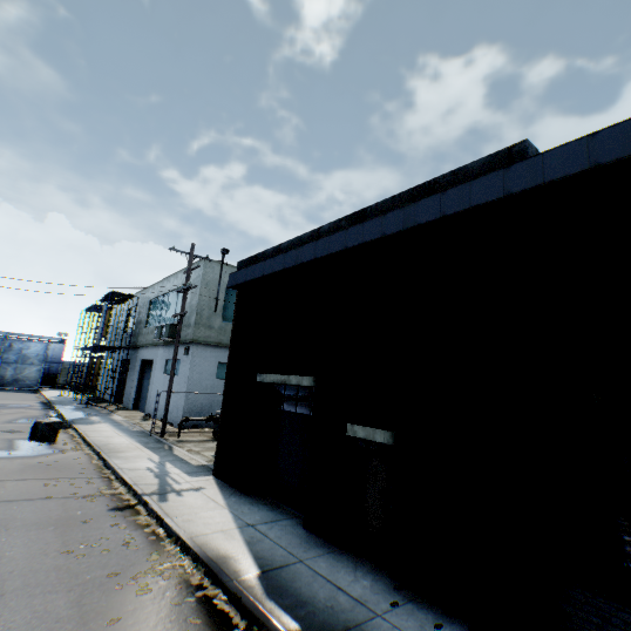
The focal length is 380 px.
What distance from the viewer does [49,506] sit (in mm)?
9149

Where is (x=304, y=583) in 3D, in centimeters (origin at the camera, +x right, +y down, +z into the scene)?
(-17, 426, 610)

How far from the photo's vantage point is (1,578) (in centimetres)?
602

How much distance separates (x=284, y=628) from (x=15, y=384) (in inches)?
2053

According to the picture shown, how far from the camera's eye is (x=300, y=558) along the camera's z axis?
6939 mm

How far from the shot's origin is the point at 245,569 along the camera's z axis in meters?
6.42

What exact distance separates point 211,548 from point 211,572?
2.64 feet

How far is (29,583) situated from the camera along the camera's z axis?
19.5 feet

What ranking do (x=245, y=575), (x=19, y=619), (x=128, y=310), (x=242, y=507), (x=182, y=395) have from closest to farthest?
(x=19, y=619)
(x=245, y=575)
(x=242, y=507)
(x=182, y=395)
(x=128, y=310)

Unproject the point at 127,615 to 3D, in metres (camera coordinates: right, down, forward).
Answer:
(-2.59, 4.12, 5.35)

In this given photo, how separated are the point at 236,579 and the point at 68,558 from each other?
313 centimetres

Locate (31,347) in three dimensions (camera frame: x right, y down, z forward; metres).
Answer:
(-33.63, 3.75, 45.38)

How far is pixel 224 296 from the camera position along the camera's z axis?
928 inches

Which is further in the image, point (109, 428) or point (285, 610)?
point (109, 428)

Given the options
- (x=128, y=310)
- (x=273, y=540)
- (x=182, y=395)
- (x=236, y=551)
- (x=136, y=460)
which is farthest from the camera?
(x=128, y=310)

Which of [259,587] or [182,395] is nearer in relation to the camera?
[259,587]

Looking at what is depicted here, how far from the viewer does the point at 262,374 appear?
10.8 metres

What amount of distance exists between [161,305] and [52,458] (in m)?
16.2

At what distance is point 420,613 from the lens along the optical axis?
5496mm

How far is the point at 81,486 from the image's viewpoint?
10813 mm

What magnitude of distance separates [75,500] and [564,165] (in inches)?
478

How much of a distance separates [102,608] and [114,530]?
2.87 metres
